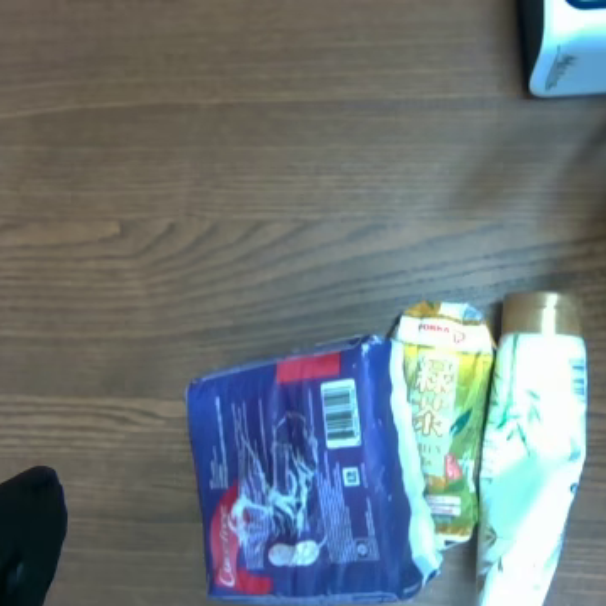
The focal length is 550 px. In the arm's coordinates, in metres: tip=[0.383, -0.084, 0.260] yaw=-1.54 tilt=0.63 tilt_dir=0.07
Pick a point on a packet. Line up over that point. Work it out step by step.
Packet: at (444, 338)
Going straight down, the gripper lands at: (351, 435)
Offset right in the image ≈ 0.054 m
Offset up in the image ≈ 0.054 m
Image right, in the arm's axes = (cos(yaw), sin(yaw)) = (cos(-1.54), sin(-1.54)) = (0.031, -1.000)
Image up, in the arm's axes = (-sin(yaw), cos(yaw)) = (1.000, 0.031)
Move = offset right × image right + offset up × image up = 0.054 × (0.031, -1.000) + 0.054 × (1.000, 0.031) = (0.056, -0.052) m
New position = tip + move = (0.383, -0.084) + (0.056, -0.052) = (0.439, -0.136) m
Distance to move = √(0.056² + (-0.052)²) = 0.076 m
Lined up to begin with (within 0.02 m)? 0.076 ≥ 0.02, so no
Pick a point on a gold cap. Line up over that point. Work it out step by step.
Gold cap: at (537, 313)
Going straight down, the gripper lands at: (351, 435)
Offset right in the image ≈ 0.108 m
Offset up in the image ≈ 0.069 m
Image right, in the arm's axes = (cos(yaw), sin(yaw)) = (cos(-1.54), sin(-1.54)) = (0.031, -1.000)
Image up, in the arm's axes = (-sin(yaw), cos(yaw)) = (1.000, 0.031)
Move = offset right × image right + offset up × image up = 0.108 × (0.031, -1.000) + 0.069 × (1.000, 0.031) = (0.072, -0.106) m
New position = tip + move = (0.383, -0.084) + (0.072, -0.106) = (0.455, -0.190) m
Distance to move = √(0.072² + (-0.106)²) = 0.128 m
Lined up to begin with (within 0.02 m)? 0.128 ≥ 0.02, so no
